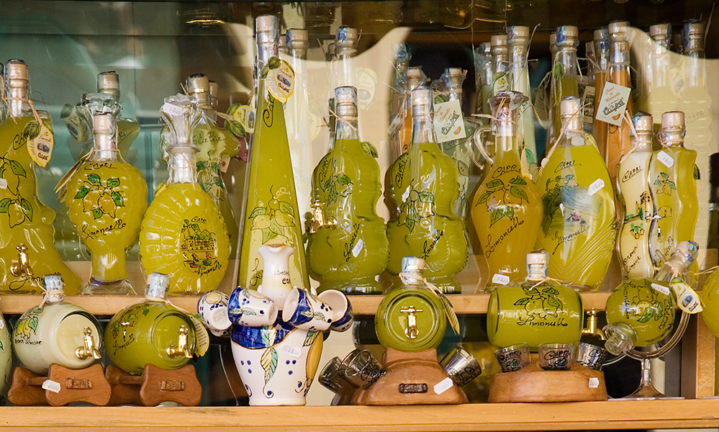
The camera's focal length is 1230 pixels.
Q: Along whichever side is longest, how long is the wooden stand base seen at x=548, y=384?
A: The object referred to as the wooden stand base seen at x=548, y=384 is roughly 0.14 meters long.
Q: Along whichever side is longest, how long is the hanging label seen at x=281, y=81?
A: The object referred to as the hanging label seen at x=281, y=81 is roughly 0.05 meters long.
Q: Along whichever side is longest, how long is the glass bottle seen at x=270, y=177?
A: The object referred to as the glass bottle seen at x=270, y=177 is roughly 0.34 meters long.
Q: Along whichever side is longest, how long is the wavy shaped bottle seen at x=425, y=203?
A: The object referred to as the wavy shaped bottle seen at x=425, y=203 is roughly 0.26 meters long.
